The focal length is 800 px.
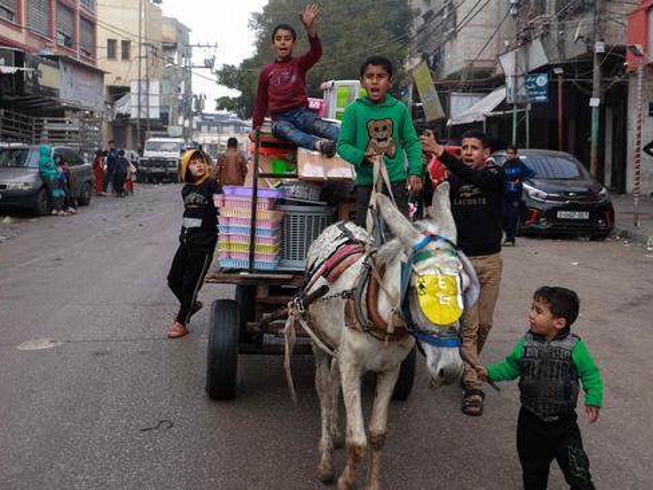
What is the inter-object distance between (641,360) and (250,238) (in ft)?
11.7

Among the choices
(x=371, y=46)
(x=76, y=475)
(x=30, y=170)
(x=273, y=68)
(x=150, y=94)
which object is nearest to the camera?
(x=76, y=475)

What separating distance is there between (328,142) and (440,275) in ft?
7.70

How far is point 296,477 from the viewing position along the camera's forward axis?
13.7 ft

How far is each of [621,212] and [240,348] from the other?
15642 millimetres

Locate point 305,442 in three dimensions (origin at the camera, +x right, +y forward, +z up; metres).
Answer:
(-0.12, 4.68, -1.15)

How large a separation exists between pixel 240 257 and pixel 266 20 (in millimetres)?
45827

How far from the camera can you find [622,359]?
6.67m

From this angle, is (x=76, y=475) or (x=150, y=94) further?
(x=150, y=94)

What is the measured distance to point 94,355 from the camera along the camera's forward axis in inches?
262

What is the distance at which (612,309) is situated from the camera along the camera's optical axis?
8.77 metres

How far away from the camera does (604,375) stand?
6177 mm

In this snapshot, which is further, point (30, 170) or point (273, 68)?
point (30, 170)

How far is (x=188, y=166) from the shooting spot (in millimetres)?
6799

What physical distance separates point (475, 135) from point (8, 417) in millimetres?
3488

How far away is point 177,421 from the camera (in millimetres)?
5045

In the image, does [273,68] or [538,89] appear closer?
[273,68]

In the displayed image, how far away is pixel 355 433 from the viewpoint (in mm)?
3638

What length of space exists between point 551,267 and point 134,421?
816 cm

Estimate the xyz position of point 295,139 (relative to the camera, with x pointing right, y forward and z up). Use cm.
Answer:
(-23, 592, 77)

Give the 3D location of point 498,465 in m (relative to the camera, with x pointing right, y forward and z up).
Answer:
(0.94, 4.34, -1.20)

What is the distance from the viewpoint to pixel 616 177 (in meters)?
26.9

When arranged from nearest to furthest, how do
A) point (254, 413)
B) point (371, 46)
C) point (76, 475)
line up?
1. point (76, 475)
2. point (254, 413)
3. point (371, 46)
